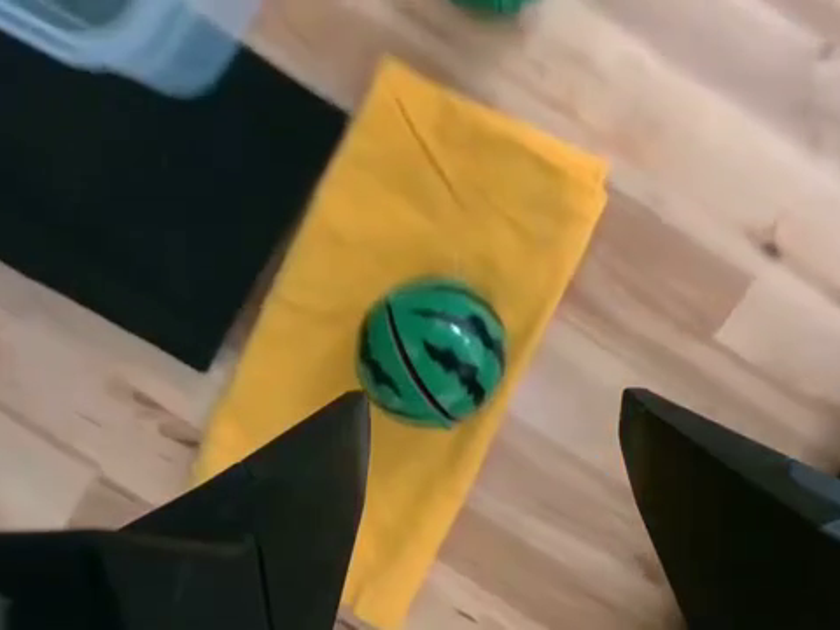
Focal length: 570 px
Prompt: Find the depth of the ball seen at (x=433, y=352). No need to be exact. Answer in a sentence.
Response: The depth is 8 inches.

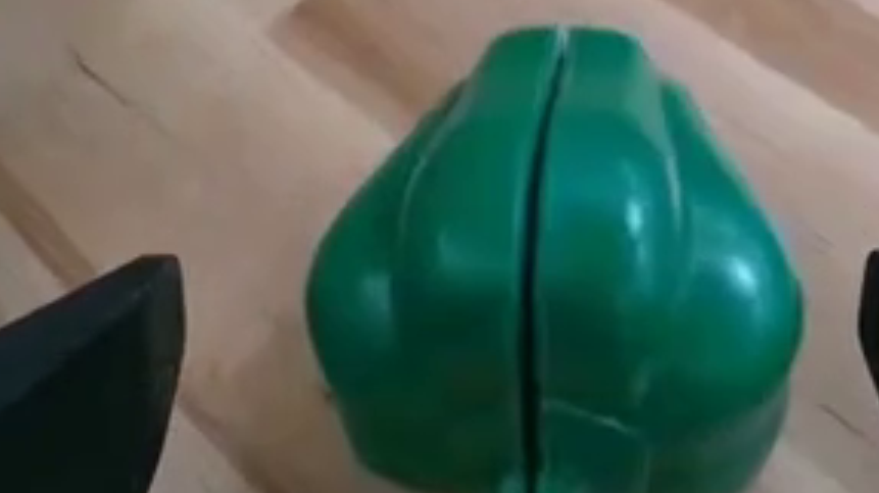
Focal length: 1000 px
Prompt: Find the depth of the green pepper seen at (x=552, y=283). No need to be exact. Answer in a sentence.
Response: The depth is 3 inches.

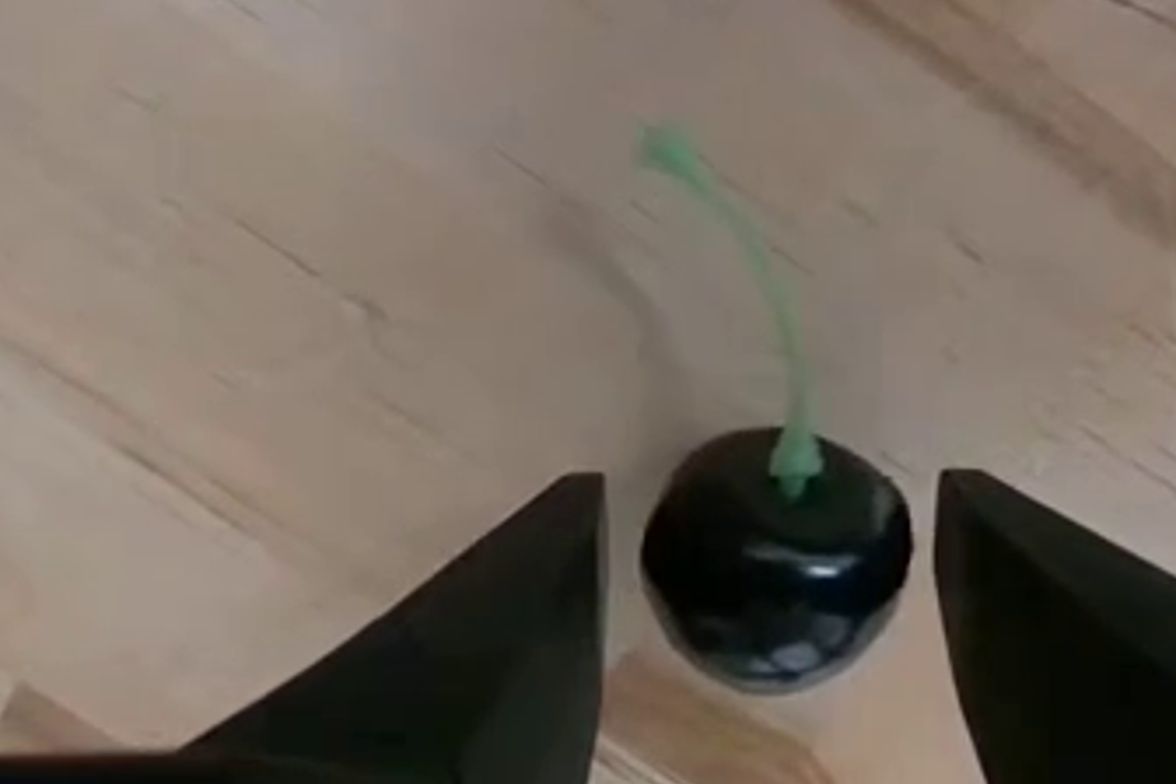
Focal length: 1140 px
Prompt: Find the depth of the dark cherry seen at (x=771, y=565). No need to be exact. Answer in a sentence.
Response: The depth is 4 inches.

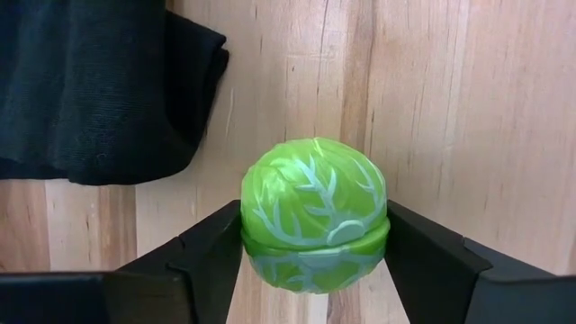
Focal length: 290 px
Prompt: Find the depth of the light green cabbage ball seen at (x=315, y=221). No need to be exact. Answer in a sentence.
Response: The depth is 3 inches.

